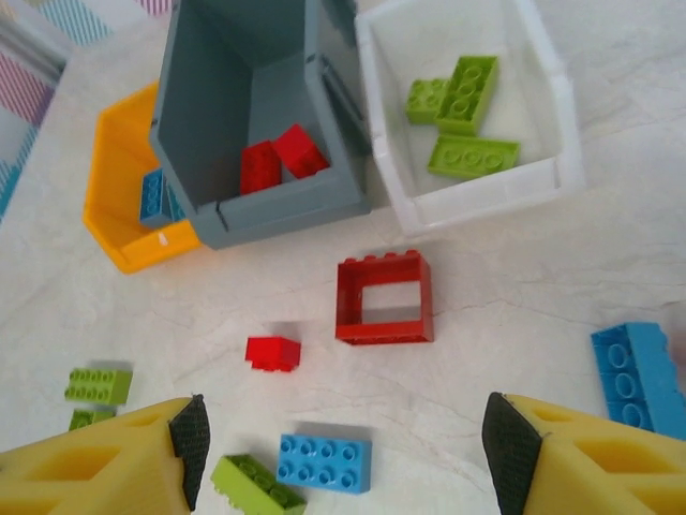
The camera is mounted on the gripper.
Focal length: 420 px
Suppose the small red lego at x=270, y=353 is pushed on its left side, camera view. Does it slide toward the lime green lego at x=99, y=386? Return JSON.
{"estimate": "no"}

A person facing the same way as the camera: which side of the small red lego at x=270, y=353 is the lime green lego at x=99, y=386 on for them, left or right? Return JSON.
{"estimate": "left"}

